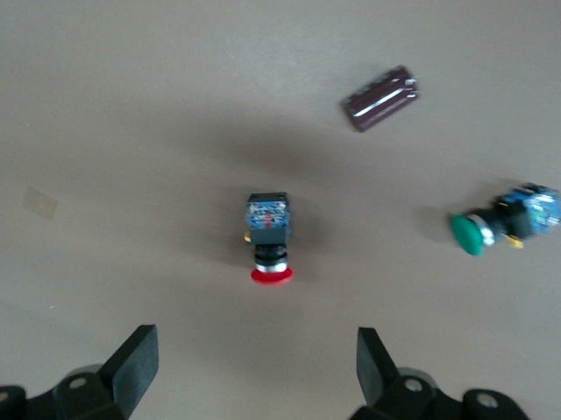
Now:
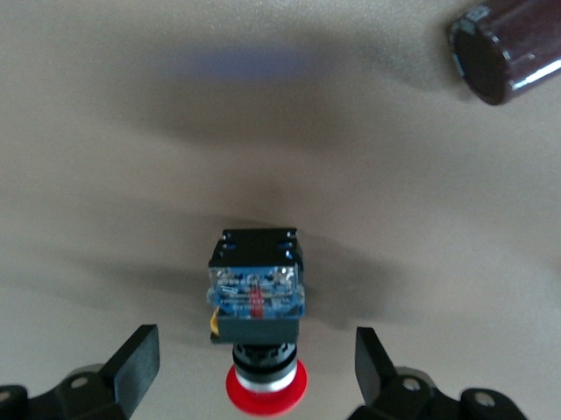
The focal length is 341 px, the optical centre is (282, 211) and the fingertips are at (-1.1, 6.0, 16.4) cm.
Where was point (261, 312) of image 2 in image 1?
[270, 225]
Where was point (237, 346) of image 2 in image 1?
[257, 247]
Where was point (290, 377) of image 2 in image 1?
[283, 267]
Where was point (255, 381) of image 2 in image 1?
[266, 265]
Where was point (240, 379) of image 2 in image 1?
[258, 266]
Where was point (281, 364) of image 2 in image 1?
[279, 256]
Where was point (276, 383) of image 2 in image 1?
[276, 267]
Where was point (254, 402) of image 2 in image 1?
[265, 278]
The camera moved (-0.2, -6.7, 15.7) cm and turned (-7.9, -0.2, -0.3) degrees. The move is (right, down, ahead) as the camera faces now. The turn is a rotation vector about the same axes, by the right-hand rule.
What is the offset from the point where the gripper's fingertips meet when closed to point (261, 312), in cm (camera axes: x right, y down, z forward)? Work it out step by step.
Same point in image 1: (270, 225)
Lens distortion: small
With the camera's turn undone = (270, 225) rotated by (7.9, 0.2, 0.3) degrees = (271, 178)
Shift in y = 178 − 312 = -134 px
Pixels from centre = 178 − 211 = -33 px
Depth = (focal length × move down − pixels from centre × move ahead) / shift = (341 × (-6.7) − (-33) × 15.7) / (-134) = (-2284.7 − (-518.1)) / (-134) = -1766.6 / (-134) = 13.2 cm
Right of the camera = (x − centre x) × depth / focal length = (261 − 282) × 13.2 / 341 = -0.8 cm
Down from the camera = (y − centre y) × depth / focal length = (312 − 211) × 13.2 / 341 = 3.9 cm
Offset = (right, down, depth) − fingertips = (-0.8, 3.9, 13.2) − (-1.1, 6.0, 16.4) = (0.3, -2.1, -3.2) cm
Between the fingers? no
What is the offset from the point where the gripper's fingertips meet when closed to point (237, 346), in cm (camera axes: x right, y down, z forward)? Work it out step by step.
Same point in image 1: (257, 247)
Lens distortion: small
With the camera's turn undone = (257, 247) rotated by (7.9, 0.2, 0.3) degrees = (258, 200)
Shift in y = 200 − 346 = -146 px
Pixels from centre = 200 − 211 = -11 px
Depth = (focal length × move down − pixels from centre × move ahead) / shift = (341 × (-6.7) − (-11) × 15.7) / (-146) = (-2284.7 − (-172.7)) / (-146) = -2112 / (-146) = 14.5 cm
Right of the camera = (x − centre x) × depth / focal length = (237 − 282) × 14.5 / 341 = -1.9 cm
Down from the camera = (y − centre y) × depth / focal length = (346 − 211) × 14.5 / 341 = 5.7 cm
Offset = (right, down, depth) − fingertips = (-1.9, 5.7, 14.5) − (-1.1, 6.0, 16.4) = (-0.8, -0.3, -1.9) cm
Between the fingers? yes
